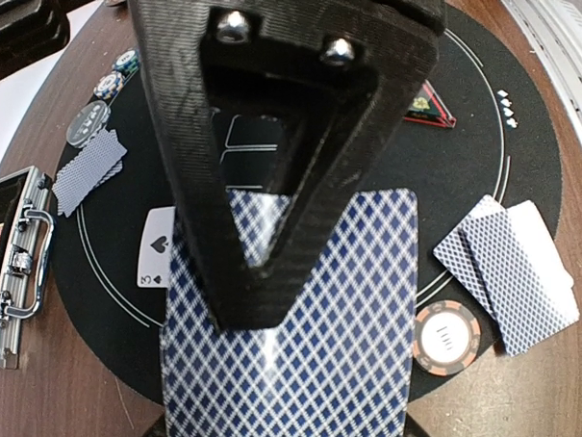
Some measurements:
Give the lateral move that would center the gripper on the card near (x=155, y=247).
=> Taken left-right from the claw, the card near (x=155, y=247) is located 3.7 in to the left.
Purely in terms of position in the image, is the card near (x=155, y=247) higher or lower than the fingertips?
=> The card near (x=155, y=247) is higher in the image.
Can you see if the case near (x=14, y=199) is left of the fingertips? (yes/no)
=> Yes
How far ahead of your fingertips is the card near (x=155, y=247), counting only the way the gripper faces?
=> Looking down the gripper's axis, the fingertips are behind the card near (x=155, y=247) by 5.4 in.
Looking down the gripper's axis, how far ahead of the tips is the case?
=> The gripper's remaining advance to be level with the case is 6.9 in.
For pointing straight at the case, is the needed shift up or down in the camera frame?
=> Going by the hand-eye camera, the hand must shift toward the case up.
